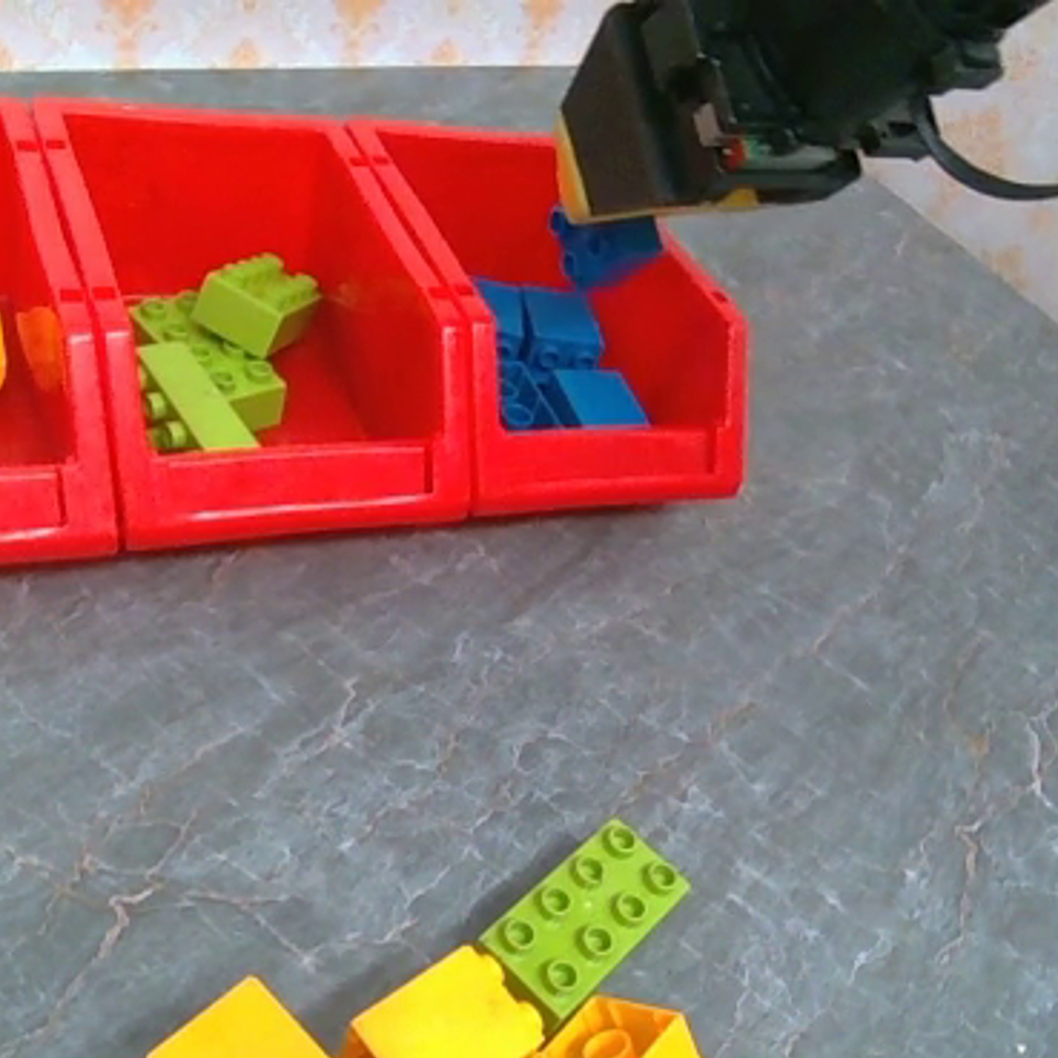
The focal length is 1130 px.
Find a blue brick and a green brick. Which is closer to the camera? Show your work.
Blue brick: at (612, 250), depth ≈ 43.4 cm
Green brick: at (569, 933), depth ≈ 31.7 cm
Compare the depths: 31.7 < 43.4
Closer: green brick
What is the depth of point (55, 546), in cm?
34.6
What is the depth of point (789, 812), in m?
0.391
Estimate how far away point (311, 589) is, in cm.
39.8
